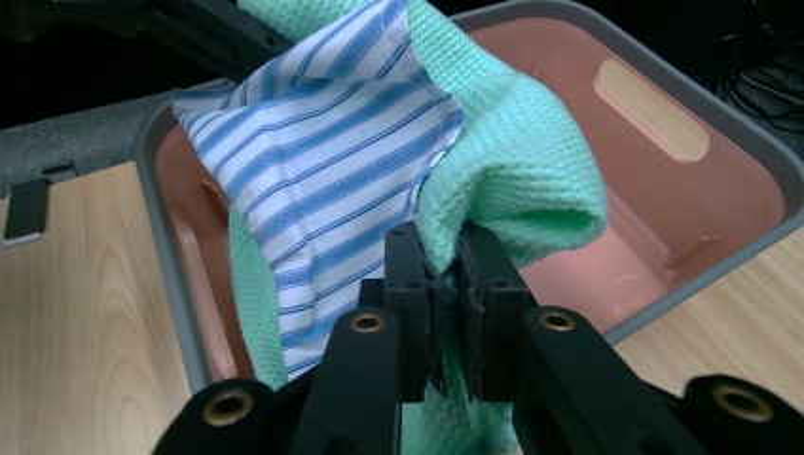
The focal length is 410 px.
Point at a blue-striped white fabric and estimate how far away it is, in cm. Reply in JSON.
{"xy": [323, 139], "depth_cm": 11.4}
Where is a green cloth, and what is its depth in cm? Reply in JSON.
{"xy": [514, 182], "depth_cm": 9.0}
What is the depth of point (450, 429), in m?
0.088
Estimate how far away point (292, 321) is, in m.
0.100
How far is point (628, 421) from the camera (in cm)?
4.9
